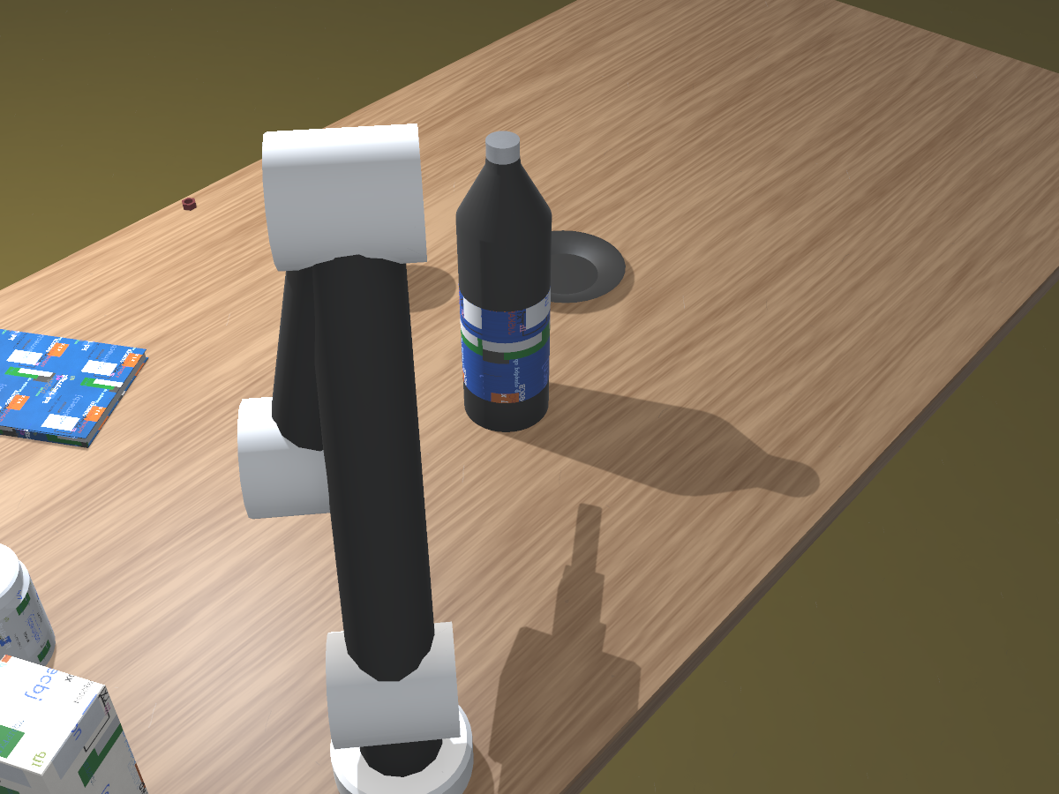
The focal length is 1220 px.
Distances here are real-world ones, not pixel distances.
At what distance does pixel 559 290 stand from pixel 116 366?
19.43 inches

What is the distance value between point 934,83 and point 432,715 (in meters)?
1.333

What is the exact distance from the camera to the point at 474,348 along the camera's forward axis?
117.8 centimetres

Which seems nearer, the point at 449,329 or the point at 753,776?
the point at 449,329

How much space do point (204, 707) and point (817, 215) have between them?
0.954m

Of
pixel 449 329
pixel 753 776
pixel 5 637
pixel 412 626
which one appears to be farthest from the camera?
pixel 753 776

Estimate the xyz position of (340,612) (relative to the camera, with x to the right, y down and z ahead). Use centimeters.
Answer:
(-16.6, 18.9, 106.8)

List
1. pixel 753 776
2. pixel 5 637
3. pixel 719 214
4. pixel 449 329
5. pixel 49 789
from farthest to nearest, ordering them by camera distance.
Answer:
1. pixel 753 776
2. pixel 719 214
3. pixel 449 329
4. pixel 5 637
5. pixel 49 789

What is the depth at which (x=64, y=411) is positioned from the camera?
124.0cm

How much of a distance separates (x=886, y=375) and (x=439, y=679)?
0.674 m

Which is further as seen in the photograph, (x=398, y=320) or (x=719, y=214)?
(x=719, y=214)

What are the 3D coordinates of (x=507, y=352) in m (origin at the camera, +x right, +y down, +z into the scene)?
(-0.021, -0.043, 1.167)

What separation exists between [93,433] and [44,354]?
138 millimetres

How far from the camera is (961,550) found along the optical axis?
2.160 meters

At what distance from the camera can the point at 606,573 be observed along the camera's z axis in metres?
1.101

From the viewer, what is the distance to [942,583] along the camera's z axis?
2.104 m

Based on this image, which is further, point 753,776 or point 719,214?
point 753,776

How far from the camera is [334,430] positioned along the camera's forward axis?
0.772 metres

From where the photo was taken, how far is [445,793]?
2.983ft

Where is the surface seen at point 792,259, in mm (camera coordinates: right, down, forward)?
(315, -164, 1460)

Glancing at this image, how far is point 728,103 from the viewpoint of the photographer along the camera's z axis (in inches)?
68.53

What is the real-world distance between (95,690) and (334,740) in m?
0.167

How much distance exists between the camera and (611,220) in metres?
1.522
